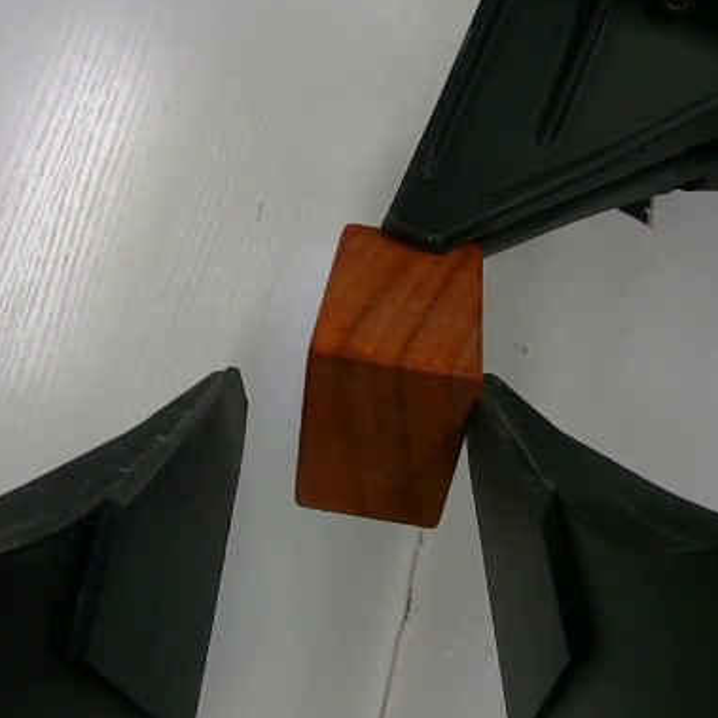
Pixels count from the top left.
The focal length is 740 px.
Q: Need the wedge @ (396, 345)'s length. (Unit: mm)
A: 54 mm
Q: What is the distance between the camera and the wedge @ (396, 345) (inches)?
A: 5.2 in
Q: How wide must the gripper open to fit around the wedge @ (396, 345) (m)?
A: 0.031 m
